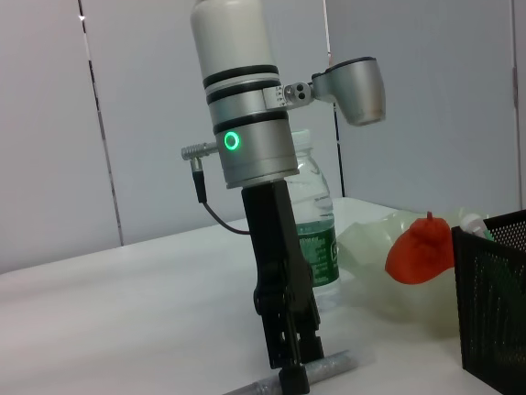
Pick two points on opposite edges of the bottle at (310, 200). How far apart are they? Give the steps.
Real size ~ 17.8 cm
Edge pixels: (297, 132), (333, 307)
Size in the image = sqrt((333 - 297)**2 + (307 - 132)**2) = 179 px
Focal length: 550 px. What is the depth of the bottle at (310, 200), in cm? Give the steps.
Depth = focal length * real size / size in the image = 550 * 17.8 / 179 = 54.7 cm
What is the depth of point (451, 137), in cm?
77.4
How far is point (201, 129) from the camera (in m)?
0.934
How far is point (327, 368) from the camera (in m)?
0.425
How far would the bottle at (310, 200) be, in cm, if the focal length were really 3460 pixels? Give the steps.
Depth = focal length * real size / size in the image = 3460 * 17.8 / 179 = 344.1 cm
